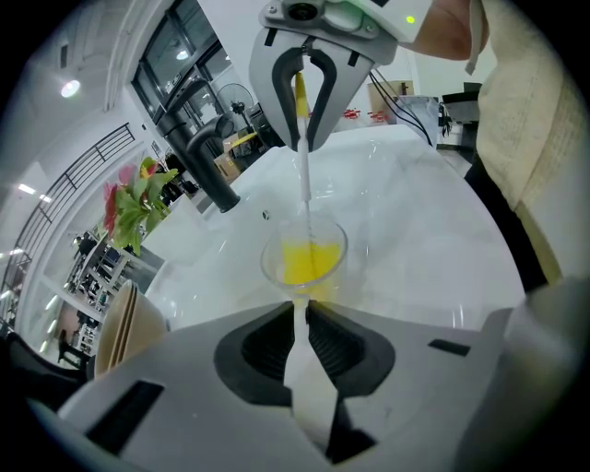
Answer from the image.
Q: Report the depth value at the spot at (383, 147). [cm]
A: It's 20.5 cm away.
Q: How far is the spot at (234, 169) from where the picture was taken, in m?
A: 2.092 m from the camera.
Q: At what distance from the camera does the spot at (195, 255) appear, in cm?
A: About 16.2 cm.
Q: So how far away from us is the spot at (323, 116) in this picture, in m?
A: Roughly 0.100 m.
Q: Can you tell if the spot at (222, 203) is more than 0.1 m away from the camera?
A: Yes
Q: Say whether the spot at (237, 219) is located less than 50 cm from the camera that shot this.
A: Yes
